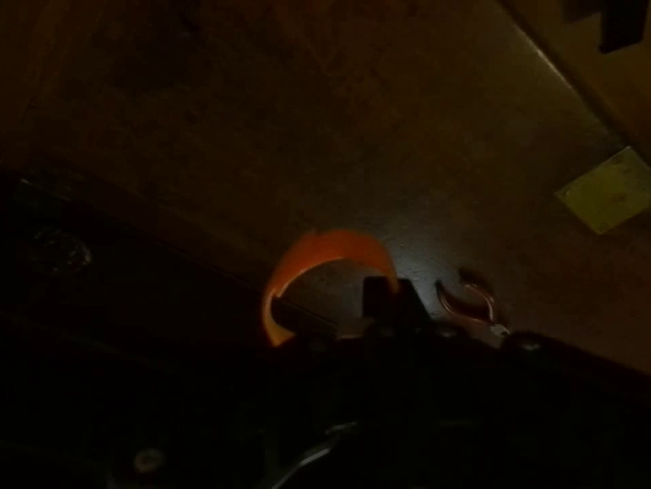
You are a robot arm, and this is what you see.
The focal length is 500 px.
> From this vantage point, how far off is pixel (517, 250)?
around 47.3 centimeters
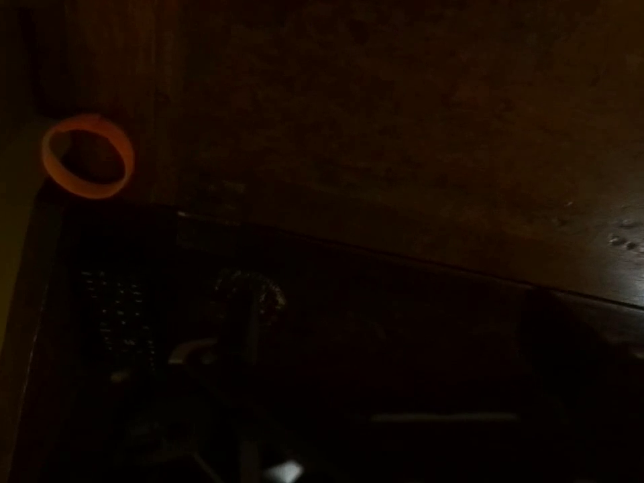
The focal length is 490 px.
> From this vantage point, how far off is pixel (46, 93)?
around 108.0 centimeters
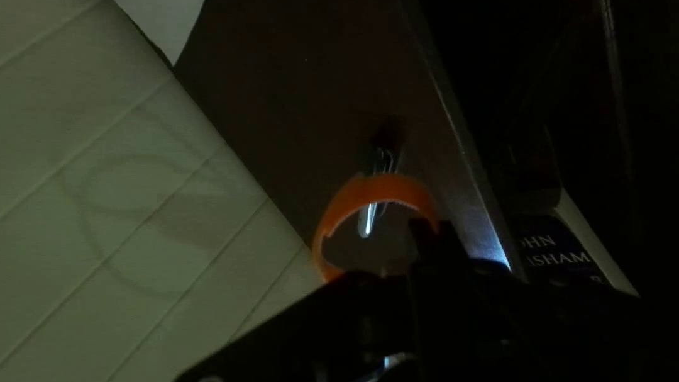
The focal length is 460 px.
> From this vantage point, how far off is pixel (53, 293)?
around 40.8 centimeters
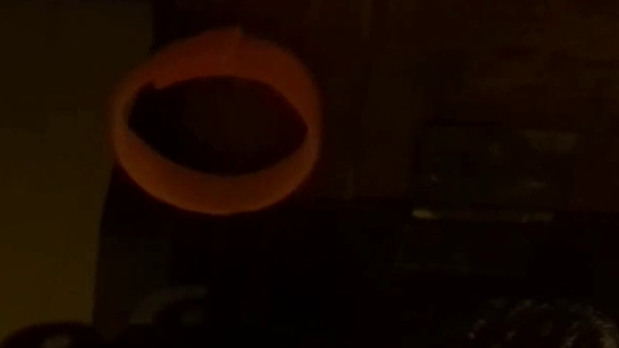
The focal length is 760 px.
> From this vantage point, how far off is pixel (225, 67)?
around 17.2 centimeters
